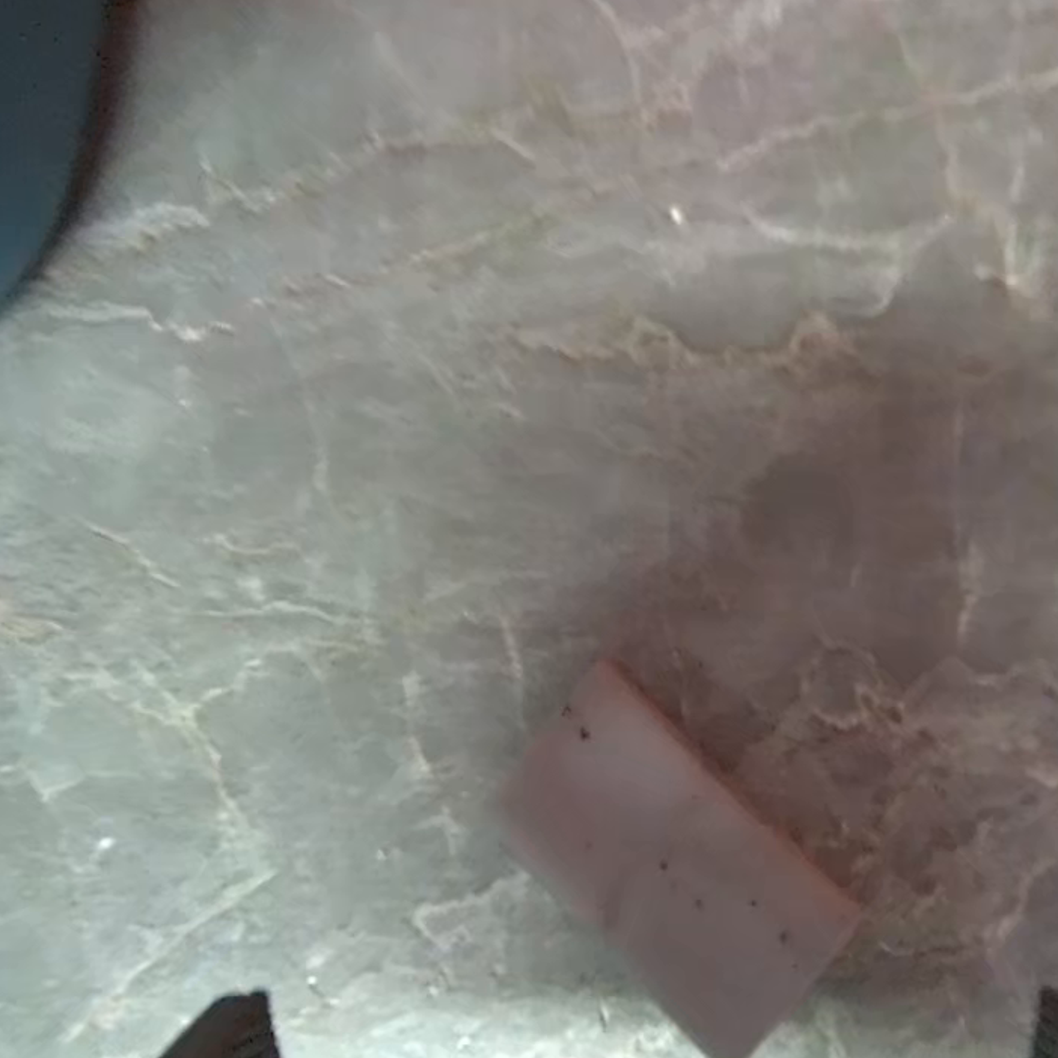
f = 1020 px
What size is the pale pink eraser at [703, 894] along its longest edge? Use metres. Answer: 0.047 m
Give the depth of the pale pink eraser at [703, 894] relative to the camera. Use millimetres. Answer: 135 mm
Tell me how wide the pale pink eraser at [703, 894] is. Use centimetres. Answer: 2.5 cm
